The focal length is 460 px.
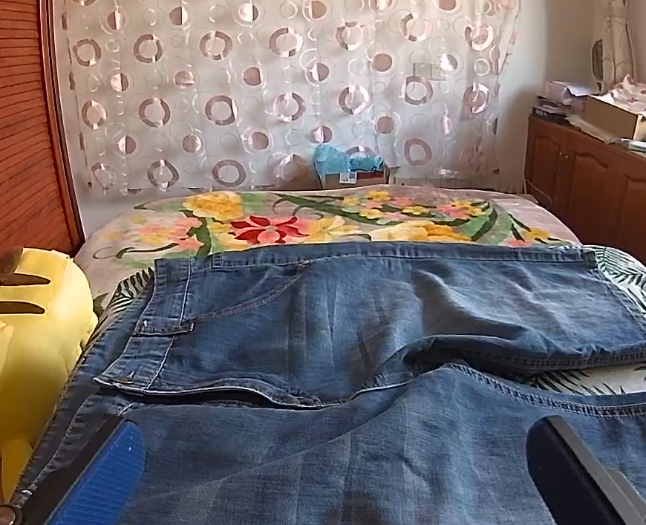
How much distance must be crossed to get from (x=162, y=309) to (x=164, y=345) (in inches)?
2.65

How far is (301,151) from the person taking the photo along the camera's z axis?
2205 mm

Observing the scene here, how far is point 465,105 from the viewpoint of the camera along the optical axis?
2120 millimetres

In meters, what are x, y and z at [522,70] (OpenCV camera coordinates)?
(1.022, -1.015, 2.067)

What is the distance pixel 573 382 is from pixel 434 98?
202.7 cm

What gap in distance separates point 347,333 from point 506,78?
2157 millimetres

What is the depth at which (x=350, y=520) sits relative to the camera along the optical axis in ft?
0.701

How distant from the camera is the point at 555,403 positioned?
30.5cm

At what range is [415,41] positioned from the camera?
2.002 m

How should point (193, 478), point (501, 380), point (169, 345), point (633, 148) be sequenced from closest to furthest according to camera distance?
point (193, 478) < point (501, 380) < point (169, 345) < point (633, 148)

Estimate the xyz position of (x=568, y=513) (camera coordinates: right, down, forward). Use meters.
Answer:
(0.052, 0.053, 0.076)

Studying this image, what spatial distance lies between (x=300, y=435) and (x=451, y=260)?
329 mm

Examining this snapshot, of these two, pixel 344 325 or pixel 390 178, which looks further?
pixel 390 178

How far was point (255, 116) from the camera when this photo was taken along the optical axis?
2109 millimetres

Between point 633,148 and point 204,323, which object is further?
point 633,148

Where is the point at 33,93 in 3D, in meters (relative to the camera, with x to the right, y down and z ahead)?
(-0.782, -0.471, 0.999)

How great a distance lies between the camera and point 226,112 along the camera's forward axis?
2.079m

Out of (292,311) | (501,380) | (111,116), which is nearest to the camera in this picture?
(501,380)

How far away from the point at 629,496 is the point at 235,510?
209 mm

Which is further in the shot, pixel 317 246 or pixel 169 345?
pixel 317 246

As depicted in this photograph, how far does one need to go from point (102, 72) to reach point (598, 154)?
7.572 ft

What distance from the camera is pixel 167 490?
22.9 centimetres

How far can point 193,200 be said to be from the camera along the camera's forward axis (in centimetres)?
147.6
